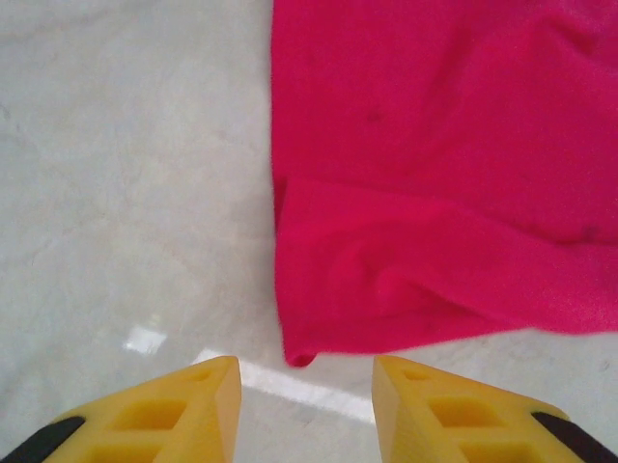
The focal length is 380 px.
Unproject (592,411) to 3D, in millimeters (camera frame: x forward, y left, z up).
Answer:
(239, -184, -114)

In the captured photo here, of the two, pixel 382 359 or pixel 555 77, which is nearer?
pixel 382 359

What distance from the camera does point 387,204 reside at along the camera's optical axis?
21.0cm

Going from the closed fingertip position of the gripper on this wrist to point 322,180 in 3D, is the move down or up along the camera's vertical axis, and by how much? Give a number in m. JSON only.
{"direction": "up", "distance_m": 0.063}

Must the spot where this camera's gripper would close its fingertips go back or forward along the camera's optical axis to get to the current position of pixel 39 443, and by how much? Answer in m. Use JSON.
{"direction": "back", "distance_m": 0.036}

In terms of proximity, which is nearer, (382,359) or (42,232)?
(382,359)

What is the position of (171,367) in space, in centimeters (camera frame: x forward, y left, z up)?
(21.2, 7.4, -7.6)

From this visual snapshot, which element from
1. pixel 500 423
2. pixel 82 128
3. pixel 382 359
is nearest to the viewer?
pixel 500 423

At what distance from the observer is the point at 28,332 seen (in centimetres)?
20.3

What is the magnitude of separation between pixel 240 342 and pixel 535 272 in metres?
0.17

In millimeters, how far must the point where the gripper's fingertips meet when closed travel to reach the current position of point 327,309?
125

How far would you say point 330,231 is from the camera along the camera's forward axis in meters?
0.21

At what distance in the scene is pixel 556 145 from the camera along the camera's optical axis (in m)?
0.21

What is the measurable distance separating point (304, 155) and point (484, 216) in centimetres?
10.7

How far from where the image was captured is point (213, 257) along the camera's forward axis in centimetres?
21.1

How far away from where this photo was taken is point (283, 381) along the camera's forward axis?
0.718 feet

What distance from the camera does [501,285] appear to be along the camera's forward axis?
218 mm

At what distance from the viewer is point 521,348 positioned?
232 mm

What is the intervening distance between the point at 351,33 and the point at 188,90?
0.309 ft

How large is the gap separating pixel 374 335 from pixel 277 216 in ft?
0.29

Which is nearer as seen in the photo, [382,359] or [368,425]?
[382,359]

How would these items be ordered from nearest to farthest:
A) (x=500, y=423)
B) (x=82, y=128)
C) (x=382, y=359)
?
(x=500, y=423)
(x=382, y=359)
(x=82, y=128)

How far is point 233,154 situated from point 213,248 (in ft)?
0.17

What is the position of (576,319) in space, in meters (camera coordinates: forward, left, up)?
(0.227, -0.165, -0.053)

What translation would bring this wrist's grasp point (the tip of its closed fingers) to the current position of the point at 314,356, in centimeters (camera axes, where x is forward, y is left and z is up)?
(12.6, -0.5, -3.6)

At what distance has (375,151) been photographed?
8.17 inches

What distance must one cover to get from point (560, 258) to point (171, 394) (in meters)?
0.23
